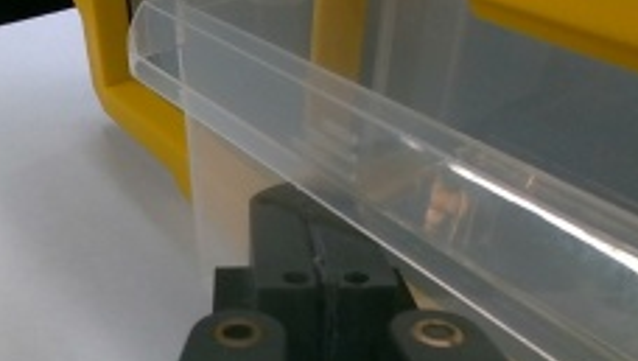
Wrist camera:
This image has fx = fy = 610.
From the viewpoint of this photo, the point at (144, 214) is 23 cm away.
The camera depth at the point at (233, 230) is 14 cm.
Measured point to point, the point at (144, 214) and the point at (278, 9) are 11 cm apart.
The distance between the lens and the point at (135, 214) is 22 cm.
